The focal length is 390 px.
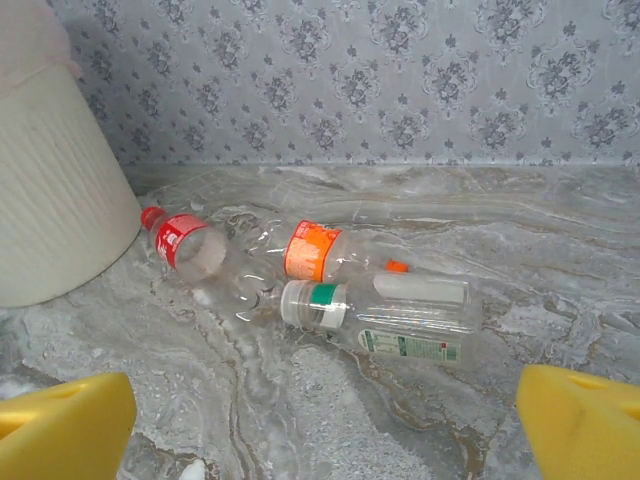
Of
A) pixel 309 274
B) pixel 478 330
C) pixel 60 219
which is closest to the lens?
pixel 478 330

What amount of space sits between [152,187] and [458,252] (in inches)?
18.92

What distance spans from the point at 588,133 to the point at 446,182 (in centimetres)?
17.2

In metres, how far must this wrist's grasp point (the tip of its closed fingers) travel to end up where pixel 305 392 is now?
0.24

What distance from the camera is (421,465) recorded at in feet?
0.86

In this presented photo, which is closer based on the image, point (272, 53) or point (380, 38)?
point (380, 38)

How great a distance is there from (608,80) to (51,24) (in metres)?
0.59

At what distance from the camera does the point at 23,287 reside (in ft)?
1.46

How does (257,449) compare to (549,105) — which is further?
(549,105)

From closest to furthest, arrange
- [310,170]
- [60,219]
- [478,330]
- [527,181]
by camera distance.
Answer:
1. [478,330]
2. [60,219]
3. [527,181]
4. [310,170]

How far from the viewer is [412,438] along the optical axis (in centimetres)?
27.5

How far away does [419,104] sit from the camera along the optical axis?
1.630ft

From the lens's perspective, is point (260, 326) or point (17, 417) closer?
point (17, 417)

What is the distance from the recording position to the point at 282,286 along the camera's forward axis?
0.39m

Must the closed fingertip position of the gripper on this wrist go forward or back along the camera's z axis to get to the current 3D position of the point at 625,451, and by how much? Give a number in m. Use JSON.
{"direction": "back", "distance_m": 0.032}

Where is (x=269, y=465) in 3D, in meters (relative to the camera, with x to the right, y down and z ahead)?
(-0.038, 0.163, 0.281)

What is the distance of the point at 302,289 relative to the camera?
33.6 cm

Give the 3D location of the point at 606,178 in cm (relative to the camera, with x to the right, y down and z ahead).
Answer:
(32.0, -7.0, 43.4)

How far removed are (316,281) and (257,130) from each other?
32.3 centimetres

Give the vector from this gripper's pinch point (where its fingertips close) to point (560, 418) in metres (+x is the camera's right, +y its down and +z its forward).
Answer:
(0.047, 0.001, -0.015)

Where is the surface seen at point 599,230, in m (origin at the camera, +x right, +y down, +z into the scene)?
(0.274, -0.010, 0.380)

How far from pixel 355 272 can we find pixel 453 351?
0.361 feet

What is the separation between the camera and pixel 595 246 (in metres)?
0.37

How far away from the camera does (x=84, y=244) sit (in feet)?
1.50

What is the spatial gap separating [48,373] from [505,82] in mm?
580

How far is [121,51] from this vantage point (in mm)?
578

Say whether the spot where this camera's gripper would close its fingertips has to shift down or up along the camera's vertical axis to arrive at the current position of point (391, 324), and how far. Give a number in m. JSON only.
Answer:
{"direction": "down", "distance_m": 0.028}
